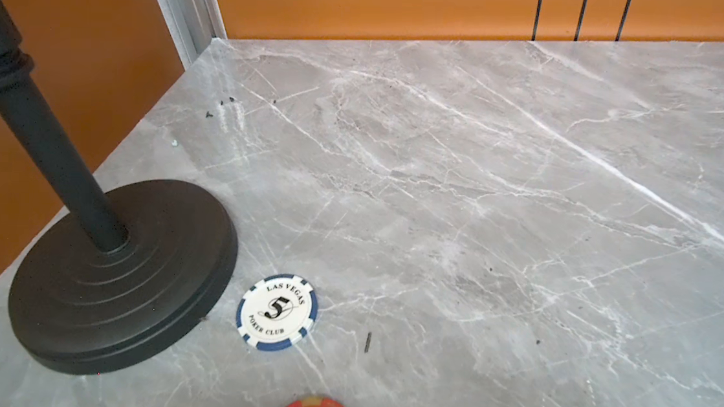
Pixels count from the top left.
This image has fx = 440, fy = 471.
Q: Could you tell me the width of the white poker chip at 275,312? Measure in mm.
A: 40 millimeters
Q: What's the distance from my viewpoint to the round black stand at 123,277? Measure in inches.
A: 8.5 inches
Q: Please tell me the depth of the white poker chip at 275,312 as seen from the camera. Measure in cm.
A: 21.3 centimeters
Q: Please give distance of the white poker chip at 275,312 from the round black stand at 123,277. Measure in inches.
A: 3.1 inches
